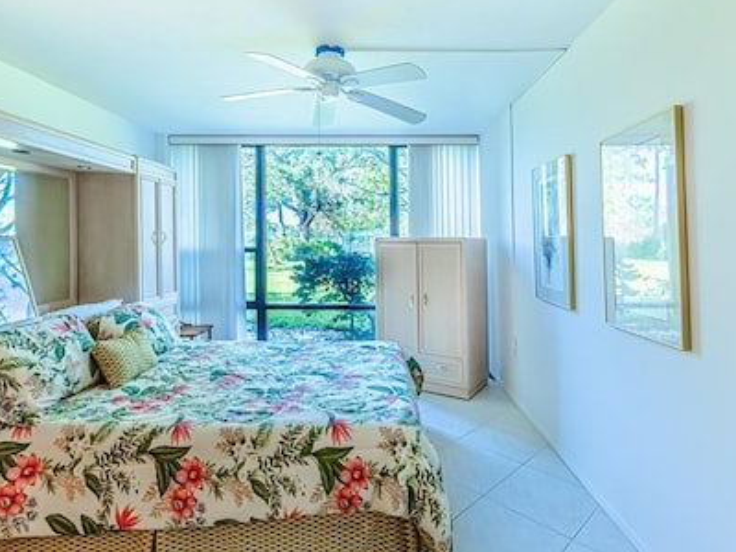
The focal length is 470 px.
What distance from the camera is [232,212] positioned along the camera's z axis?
4632 millimetres

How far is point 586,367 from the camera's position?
105 inches

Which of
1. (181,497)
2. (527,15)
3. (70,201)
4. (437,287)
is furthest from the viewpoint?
(437,287)

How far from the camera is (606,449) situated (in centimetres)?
248

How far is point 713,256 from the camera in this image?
66.0 inches

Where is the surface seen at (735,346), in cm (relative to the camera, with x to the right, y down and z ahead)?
(117, 22, 160)

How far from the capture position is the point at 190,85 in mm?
3144

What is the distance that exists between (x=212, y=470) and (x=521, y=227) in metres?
2.86

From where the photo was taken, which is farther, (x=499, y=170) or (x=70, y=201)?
(x=499, y=170)

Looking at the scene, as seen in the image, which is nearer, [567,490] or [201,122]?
[567,490]

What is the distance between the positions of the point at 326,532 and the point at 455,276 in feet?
8.48

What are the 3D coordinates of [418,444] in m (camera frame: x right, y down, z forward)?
(0.20, 0.68, 1.97)

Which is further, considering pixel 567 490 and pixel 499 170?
pixel 499 170

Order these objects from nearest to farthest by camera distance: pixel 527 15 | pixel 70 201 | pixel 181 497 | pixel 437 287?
pixel 181 497 → pixel 527 15 → pixel 70 201 → pixel 437 287

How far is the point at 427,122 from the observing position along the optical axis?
4270mm

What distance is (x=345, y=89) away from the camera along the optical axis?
8.36 feet

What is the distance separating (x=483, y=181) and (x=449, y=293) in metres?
1.28

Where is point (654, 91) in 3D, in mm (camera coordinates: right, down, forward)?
(1142, -748, 1936)

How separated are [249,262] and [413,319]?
5.90 feet

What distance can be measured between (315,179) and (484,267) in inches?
75.0

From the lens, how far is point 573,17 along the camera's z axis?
2.31 metres

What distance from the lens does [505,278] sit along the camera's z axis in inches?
169

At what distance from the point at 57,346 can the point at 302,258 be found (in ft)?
9.22
